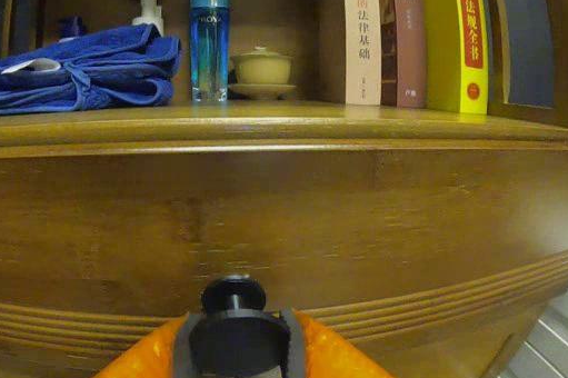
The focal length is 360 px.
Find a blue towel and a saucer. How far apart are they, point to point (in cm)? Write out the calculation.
Blue towel: at (103, 70), depth ≈ 27.7 cm
Saucer: at (256, 89), depth ≈ 47.6 cm
Gap in the image plane ≈ 14.1 cm
Depth gap = 47.6 - 27.7 = 19.9 cm
Straight-line distance = sqrt(gap in the image plane^2 + depth gap^2) = sqrt(14.1^2 + 19.9^2) = 24.4 cm
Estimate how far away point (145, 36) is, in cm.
33.4
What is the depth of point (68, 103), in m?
0.28
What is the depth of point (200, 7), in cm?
45.3
